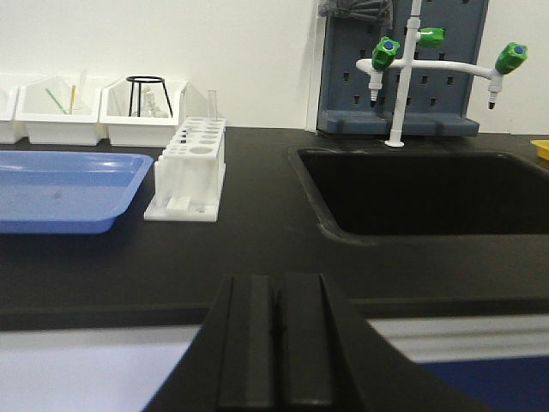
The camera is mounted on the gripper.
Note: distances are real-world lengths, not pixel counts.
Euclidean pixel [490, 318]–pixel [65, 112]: 960mm
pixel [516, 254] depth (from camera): 548mm
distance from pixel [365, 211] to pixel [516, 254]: 473mm
